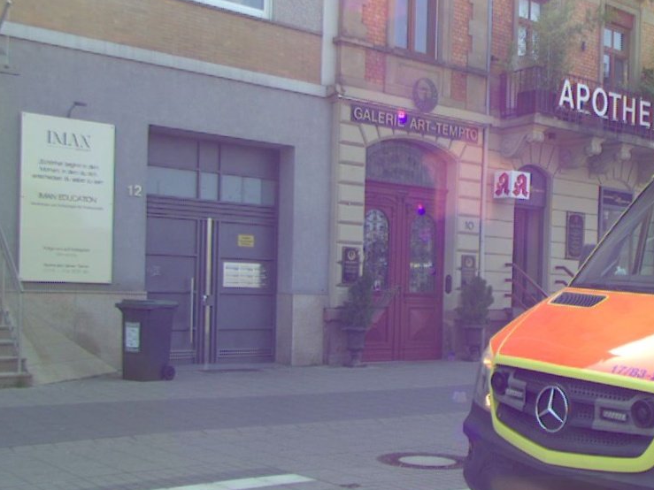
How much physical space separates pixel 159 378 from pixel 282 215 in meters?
4.27

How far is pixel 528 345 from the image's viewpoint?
4.24m

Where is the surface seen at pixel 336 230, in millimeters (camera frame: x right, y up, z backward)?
(196, 228, -15174)

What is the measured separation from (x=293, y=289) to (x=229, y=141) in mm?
2562

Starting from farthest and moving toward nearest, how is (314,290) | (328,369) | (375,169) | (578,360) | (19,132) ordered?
(375,169)
(314,290)
(328,369)
(19,132)
(578,360)

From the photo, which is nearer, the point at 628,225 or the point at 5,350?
the point at 628,225

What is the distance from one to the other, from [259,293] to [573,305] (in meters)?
11.0

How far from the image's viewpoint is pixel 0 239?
12300 millimetres

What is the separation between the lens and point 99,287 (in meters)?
13.0

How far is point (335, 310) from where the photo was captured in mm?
15011

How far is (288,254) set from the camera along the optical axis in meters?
15.1

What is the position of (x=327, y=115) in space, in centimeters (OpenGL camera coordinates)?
(4, 213, -1532)

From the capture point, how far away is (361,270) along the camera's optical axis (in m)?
15.4

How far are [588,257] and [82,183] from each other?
930 cm

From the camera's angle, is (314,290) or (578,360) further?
(314,290)

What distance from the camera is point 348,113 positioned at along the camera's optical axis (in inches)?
602

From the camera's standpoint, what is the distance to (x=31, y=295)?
12.6m

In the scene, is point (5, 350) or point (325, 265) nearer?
point (5, 350)

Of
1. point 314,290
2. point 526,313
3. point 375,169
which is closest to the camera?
point 526,313

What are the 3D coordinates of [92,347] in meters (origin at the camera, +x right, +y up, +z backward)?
(-3.30, -1.42, -12.98)

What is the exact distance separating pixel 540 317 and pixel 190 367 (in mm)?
9937

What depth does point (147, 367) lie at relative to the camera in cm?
1195

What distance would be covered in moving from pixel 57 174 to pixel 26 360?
2824 mm
